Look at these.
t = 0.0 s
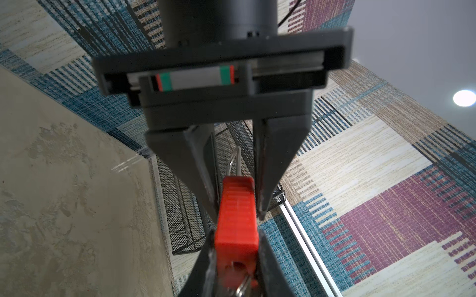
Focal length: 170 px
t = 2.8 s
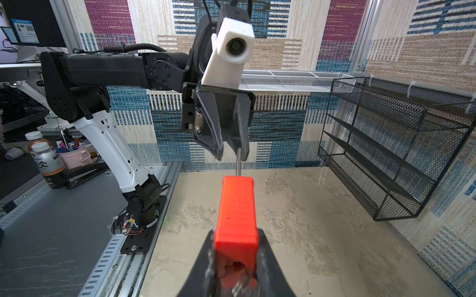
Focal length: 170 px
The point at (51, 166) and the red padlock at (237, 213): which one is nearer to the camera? red padlock at (237, 213)
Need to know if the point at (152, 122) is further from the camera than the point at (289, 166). No.
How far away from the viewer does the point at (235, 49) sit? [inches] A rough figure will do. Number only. 7
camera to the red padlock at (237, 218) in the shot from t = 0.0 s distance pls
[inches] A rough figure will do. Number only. 3
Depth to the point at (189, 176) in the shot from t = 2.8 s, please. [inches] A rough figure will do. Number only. 29
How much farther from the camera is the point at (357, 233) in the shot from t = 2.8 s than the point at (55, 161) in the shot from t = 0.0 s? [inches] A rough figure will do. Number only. 8
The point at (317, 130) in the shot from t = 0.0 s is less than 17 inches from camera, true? No.
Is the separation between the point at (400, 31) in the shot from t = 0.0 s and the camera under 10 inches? No.
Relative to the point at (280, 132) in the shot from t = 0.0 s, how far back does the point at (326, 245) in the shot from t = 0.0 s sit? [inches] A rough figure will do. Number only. 15
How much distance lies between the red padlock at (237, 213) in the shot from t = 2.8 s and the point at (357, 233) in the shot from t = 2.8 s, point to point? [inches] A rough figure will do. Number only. 24
